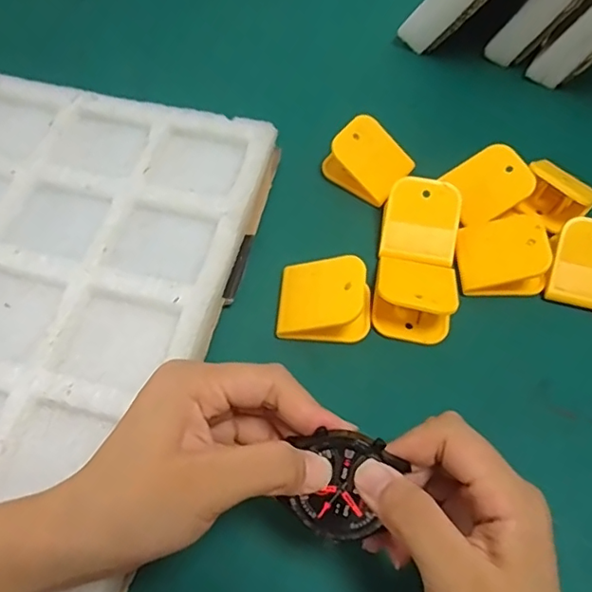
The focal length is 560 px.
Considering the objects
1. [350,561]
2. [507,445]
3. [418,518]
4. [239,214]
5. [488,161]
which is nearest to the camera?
[418,518]

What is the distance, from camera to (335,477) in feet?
0.750

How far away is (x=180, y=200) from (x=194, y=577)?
0.711 feet

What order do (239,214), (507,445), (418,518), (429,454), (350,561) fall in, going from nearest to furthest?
(418,518) < (429,454) < (350,561) < (239,214) < (507,445)

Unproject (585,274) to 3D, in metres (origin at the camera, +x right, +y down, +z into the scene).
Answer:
(0.181, -0.013, 0.351)

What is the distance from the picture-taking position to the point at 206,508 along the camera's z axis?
0.658 feet

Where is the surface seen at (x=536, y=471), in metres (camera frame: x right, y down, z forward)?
(0.228, 0.166, 0.533)

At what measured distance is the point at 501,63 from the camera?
473 mm

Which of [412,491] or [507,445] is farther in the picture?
[507,445]

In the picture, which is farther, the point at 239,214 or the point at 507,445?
the point at 507,445

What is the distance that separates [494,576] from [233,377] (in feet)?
0.392

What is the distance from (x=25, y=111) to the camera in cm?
39.3

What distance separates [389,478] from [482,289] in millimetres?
177

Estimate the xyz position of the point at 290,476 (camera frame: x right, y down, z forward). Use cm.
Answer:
(-0.2, 6.7, 20.8)

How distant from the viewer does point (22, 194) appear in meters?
0.356

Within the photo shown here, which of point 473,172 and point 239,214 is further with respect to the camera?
point 473,172

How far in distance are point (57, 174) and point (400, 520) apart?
0.295 meters

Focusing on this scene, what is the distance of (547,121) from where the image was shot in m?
0.485

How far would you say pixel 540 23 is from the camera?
0.432 meters

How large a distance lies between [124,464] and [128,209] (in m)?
0.191

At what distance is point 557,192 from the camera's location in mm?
391

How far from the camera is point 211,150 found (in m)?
0.377

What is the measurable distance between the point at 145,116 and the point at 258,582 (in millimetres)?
299
